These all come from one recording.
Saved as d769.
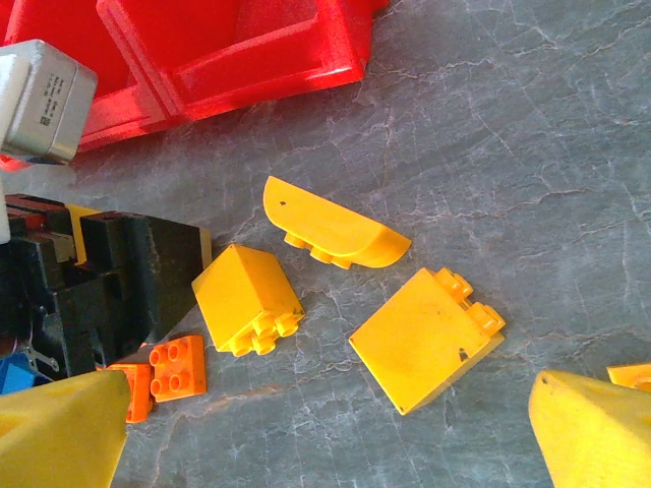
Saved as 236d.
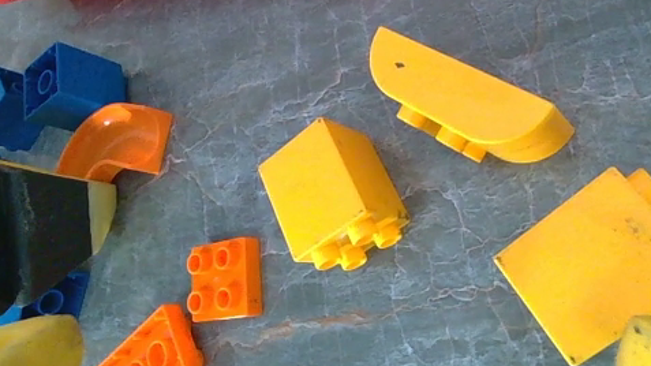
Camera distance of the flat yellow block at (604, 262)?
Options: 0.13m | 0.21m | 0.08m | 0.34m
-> 0.13m
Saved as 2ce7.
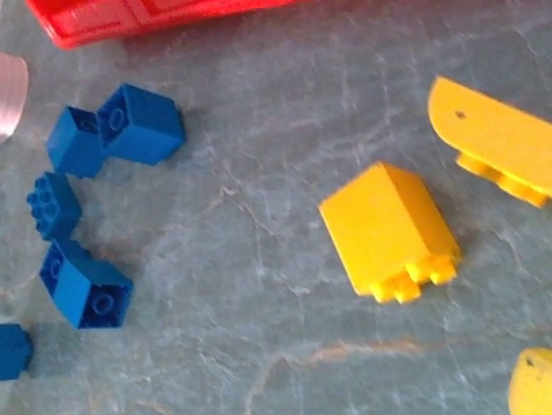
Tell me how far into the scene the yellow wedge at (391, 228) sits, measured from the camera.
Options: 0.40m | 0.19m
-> 0.19m
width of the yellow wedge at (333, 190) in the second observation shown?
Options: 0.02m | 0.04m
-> 0.04m
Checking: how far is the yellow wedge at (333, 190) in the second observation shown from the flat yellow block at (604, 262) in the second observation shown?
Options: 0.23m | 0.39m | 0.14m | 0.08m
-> 0.08m
